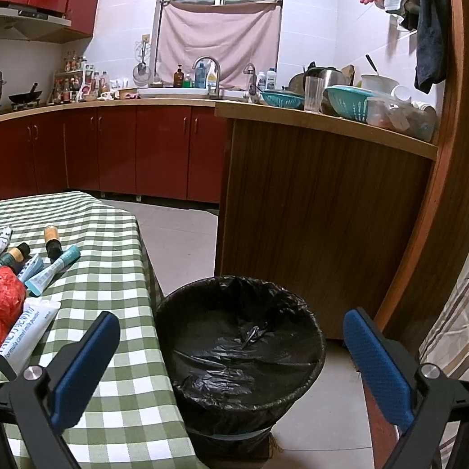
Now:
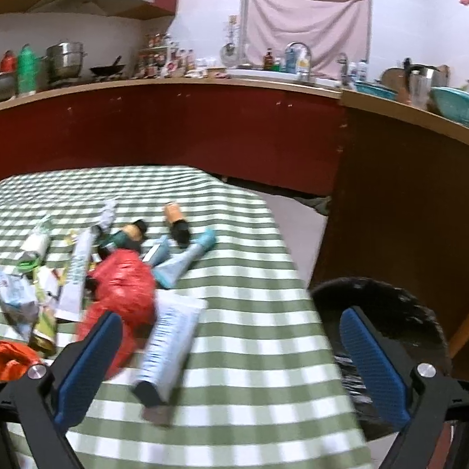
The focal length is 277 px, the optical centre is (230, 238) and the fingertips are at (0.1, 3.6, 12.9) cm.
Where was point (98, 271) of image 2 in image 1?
out of view
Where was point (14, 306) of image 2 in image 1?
out of view
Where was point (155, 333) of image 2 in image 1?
[14, 326]
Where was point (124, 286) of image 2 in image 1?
out of view
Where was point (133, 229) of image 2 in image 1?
[16, 251]
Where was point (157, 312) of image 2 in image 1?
[22, 312]
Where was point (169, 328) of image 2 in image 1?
[24, 322]
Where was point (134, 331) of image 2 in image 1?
[7, 328]
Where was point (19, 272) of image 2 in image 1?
out of view
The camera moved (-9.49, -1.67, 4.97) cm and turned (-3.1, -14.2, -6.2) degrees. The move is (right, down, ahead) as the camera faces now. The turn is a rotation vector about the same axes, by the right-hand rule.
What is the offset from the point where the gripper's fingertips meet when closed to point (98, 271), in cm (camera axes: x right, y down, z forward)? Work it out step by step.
In image 1: out of view, so can't triangulate
Estimated depth ≈ 23.2 cm
Right of the camera ≈ -12.0 cm
Down from the camera ≈ 3.0 cm
From the fingertips = (right, down, depth) − fingertips = (-12.0, 3.0, 23.2) − (0.1, 3.6, 12.9) = (-12.1, -0.6, 10.3) cm
Between the fingers? no
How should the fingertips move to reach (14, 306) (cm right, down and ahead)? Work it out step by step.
In image 1: out of view, so can't triangulate
Estimated depth ≈ 17.5 cm
Right of the camera ≈ -18.1 cm
Down from the camera ≈ 5.8 cm
From the fingertips = (right, down, depth) − fingertips = (-18.1, 5.8, 17.5) − (0.1, 3.6, 12.9) = (-18.2, 2.2, 4.6) cm
Between the fingers? no
